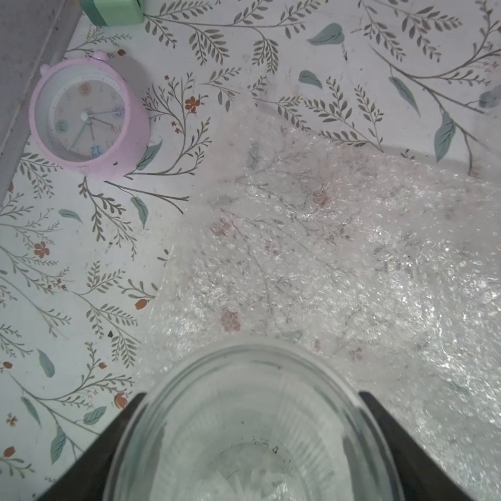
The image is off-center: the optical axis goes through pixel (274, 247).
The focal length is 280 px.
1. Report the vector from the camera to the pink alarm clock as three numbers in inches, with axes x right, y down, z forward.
(-5.3, -3.9, 8.9)
